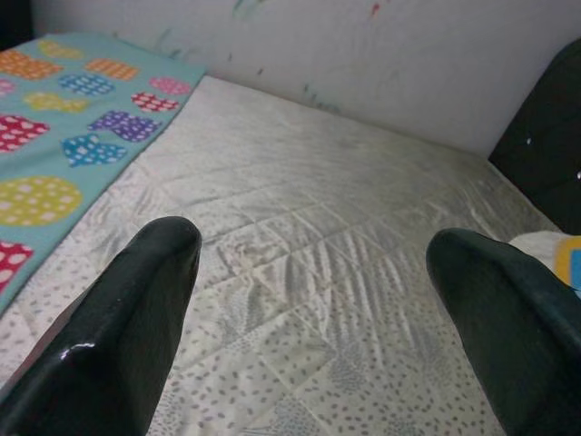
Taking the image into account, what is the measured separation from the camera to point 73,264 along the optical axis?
0.504 meters

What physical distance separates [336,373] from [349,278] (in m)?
0.198

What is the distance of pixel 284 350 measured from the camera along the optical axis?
49.4cm

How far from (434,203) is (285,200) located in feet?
1.551

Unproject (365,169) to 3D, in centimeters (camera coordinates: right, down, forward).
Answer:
(20.4, -13.7, 107.9)

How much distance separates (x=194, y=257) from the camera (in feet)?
0.316

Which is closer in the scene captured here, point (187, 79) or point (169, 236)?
point (169, 236)

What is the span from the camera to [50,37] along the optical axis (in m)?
1.105

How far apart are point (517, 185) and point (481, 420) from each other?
110.3 centimetres

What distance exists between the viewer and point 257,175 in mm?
857

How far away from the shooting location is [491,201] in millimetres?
1188

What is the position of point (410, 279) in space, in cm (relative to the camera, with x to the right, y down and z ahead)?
(22.2, 12.1, 71.1)

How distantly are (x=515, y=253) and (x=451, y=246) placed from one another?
0.016 metres

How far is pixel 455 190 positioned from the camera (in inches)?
45.84

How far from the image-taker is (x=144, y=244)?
0.263 ft

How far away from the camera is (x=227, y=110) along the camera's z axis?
3.701 feet

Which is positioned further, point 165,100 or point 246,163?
point 165,100

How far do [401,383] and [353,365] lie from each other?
0.230 feet

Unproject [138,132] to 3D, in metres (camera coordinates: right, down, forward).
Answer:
(-0.363, -0.194, 0.846)

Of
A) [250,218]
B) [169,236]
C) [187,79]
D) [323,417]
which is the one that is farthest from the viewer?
[187,79]

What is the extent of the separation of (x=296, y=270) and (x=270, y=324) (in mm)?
131

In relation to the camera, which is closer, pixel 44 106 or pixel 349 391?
pixel 349 391

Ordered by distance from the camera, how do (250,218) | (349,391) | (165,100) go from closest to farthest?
1. (349,391)
2. (250,218)
3. (165,100)
